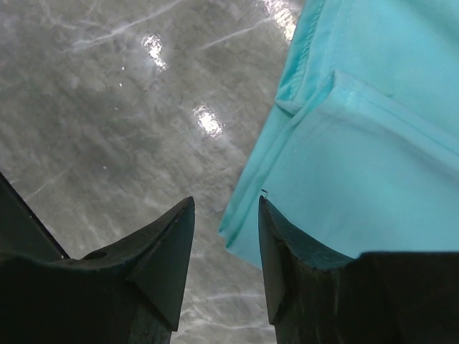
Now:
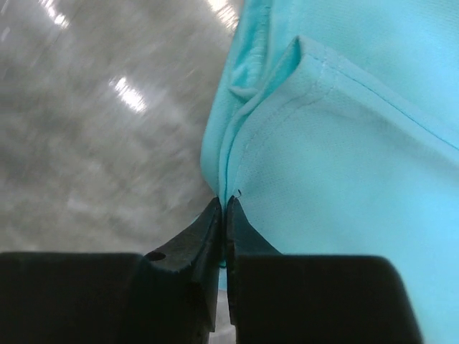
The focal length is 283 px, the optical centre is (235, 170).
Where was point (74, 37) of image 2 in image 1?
[161, 85]
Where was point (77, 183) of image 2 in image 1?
[153, 185]
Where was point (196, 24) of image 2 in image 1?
[243, 75]
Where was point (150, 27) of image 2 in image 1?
[211, 78]
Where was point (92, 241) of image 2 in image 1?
hidden
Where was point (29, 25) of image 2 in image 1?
[136, 78]
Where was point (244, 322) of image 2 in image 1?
on the gripper
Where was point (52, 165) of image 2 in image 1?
[138, 171]
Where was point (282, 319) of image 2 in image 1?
on the gripper
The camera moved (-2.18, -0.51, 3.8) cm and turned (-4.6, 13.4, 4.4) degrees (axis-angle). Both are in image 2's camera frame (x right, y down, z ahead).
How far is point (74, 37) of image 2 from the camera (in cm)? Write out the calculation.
Same point in image 1: (161, 85)
Lens distortion: small
With the camera's turn undone = (161, 85) rotated by (4.6, -13.4, -4.4) degrees = (72, 59)
Parallax in y = 59 - 37 = 22 px
Pixels from centre = 59 - 170 = -111 px
Depth = (focal length * move down - pixels from centre * move ahead) / parallax = (283 * (-0.51) - (-111) * 3.8) / 22 = (-144.33 - (-421.8)) / 22 = 277.47 / 22 = 12.6 cm
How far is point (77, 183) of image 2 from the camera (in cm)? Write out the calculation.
Same point in image 1: (153, 185)
Lens distortion: small
With the camera's turn undone = (153, 185) rotated by (4.6, -13.4, -4.4) degrees = (76, 172)
Parallax in y = 172 - 183 = -11 px
Pixels from centre = 172 - 170 = 2 px
Depth = (focal length * move down - pixels from centre * move ahead) / parallax = (283 * (-0.51) - 2 * 3.8) / (-11) = (-144.33 - 7.6) / (-11) = -151.93 / (-11) = 13.8 cm
